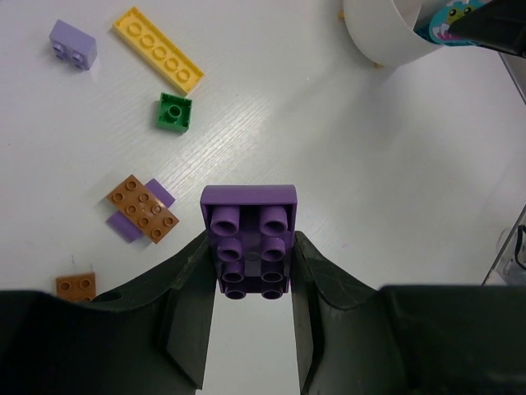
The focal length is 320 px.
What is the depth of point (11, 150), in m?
0.282
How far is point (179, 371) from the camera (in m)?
0.085
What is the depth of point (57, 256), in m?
0.294
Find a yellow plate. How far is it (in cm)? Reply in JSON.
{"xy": [158, 60], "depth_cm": 33.3}
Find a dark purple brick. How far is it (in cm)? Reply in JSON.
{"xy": [250, 239], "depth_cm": 11.6}
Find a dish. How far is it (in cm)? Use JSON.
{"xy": [378, 33], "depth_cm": 39.6}
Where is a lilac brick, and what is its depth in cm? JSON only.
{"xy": [72, 44], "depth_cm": 27.9}
